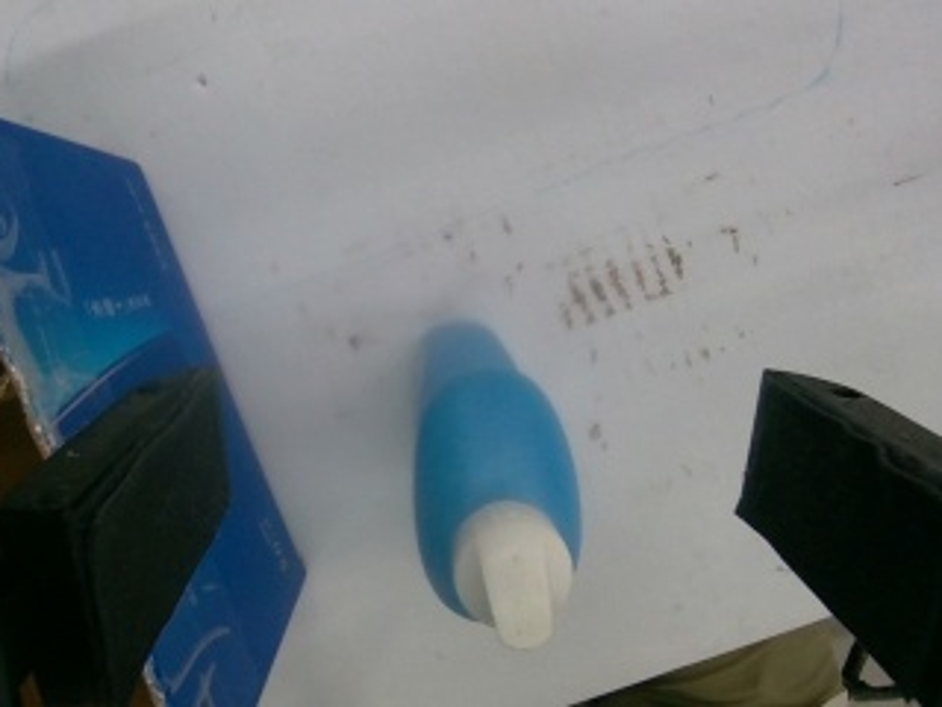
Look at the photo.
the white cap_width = 3cm.
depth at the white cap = 17cm.
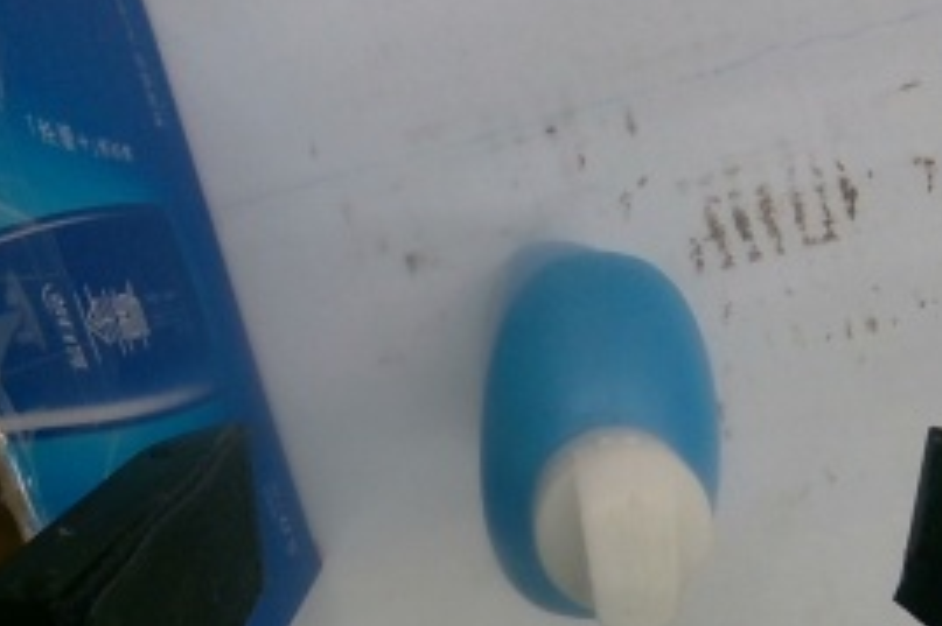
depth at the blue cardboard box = 18cm.
